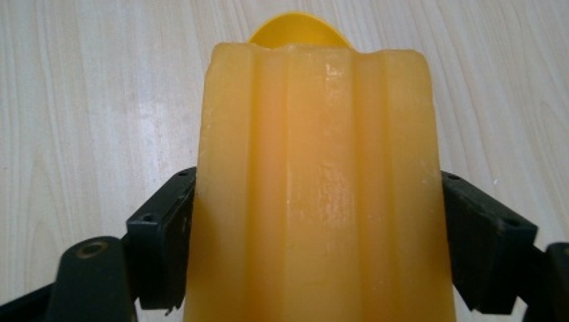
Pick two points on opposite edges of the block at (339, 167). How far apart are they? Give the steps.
Real size: about 6.5 cm
Endpoints: (197, 167), (439, 167)
Size in pixels = 439 - 197 = 242 px
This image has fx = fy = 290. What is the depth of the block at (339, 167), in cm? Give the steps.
Depth = focal length * real size / size in pixels = 290 * 6.5 / 242 = 7.8 cm
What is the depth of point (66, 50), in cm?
20.6
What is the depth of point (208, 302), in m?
0.072
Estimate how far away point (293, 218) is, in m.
0.074
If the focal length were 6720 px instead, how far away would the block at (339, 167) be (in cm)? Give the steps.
Depth = focal length * real size / size in pixels = 6720 * 6.5 / 242 = 180.5 cm
